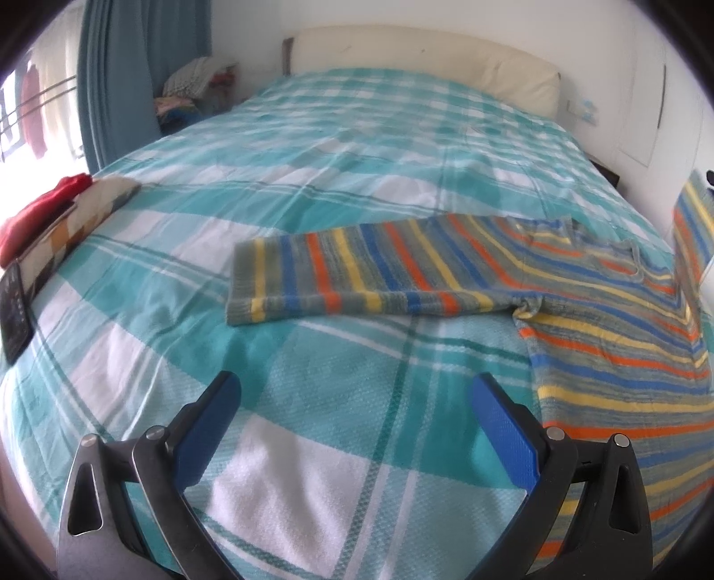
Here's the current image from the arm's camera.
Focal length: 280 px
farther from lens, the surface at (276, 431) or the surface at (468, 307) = The surface at (468, 307).
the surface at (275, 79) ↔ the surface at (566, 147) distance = 176.0 cm.
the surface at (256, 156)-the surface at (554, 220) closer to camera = The surface at (554, 220).
